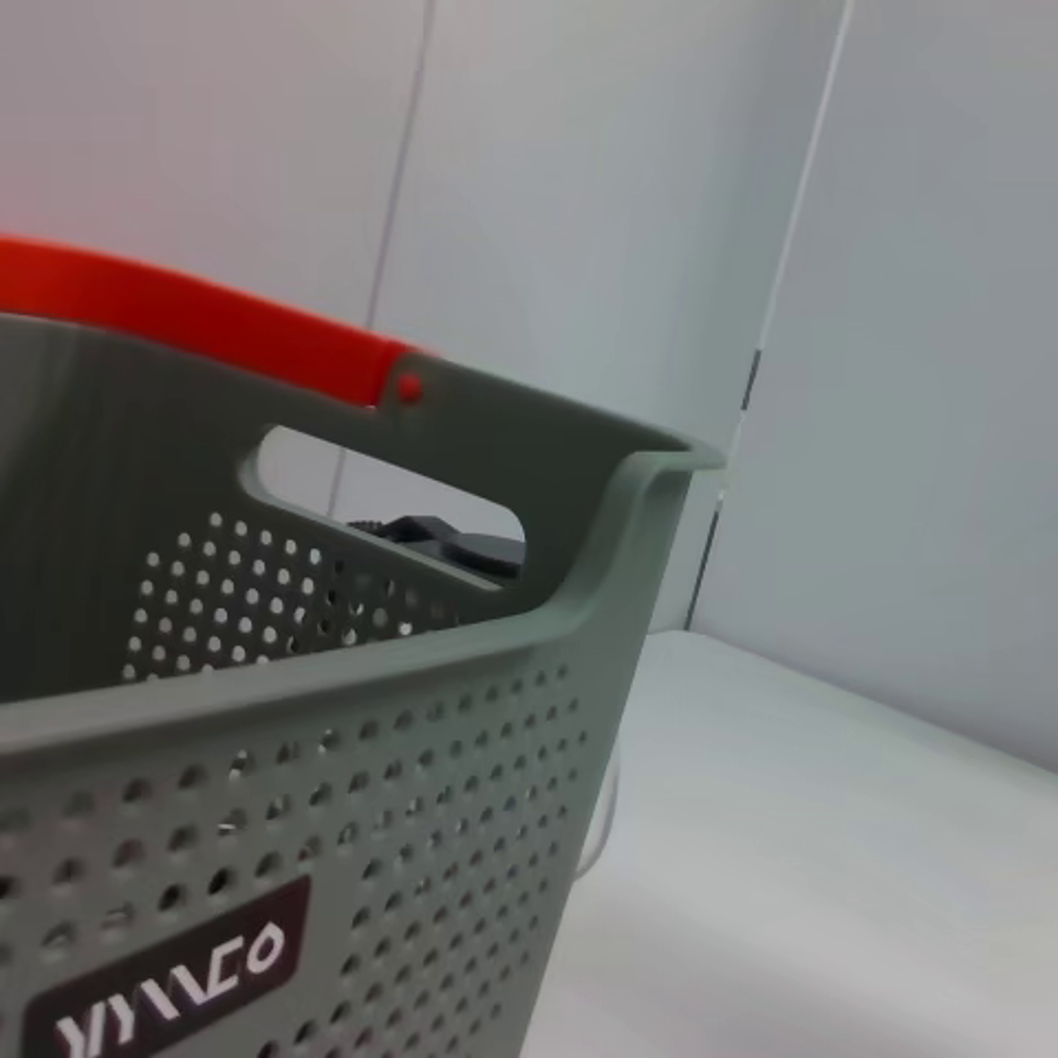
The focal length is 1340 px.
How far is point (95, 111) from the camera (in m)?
0.458
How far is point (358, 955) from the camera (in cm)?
26.8
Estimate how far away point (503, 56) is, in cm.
62.4
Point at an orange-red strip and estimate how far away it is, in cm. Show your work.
Location: (51, 281)
Endpoints: (189, 351), (207, 283)
Size in pixels = √((207 - 189)² + (351 - 283)²) = 70 px
Actual size ≈ 2.3 cm
Depth = focal length × actual size / size in pixels = 1340 × 2.3 / 70 = 44.0 cm
